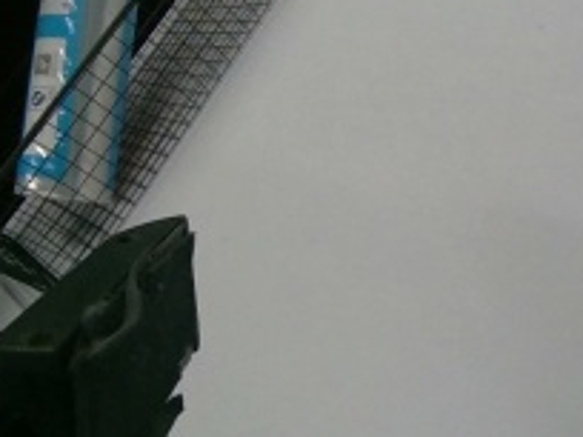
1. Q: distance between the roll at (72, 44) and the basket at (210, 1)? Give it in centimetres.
Straight line: 12.9 centimetres.
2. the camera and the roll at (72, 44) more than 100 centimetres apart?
no
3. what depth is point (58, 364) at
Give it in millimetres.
It's roughly 69 millimetres from the lens.
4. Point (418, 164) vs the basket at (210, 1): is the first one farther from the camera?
no
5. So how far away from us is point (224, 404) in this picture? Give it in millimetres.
Estimated at 279 millimetres.
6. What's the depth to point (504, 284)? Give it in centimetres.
About 21.6 centimetres from the camera.
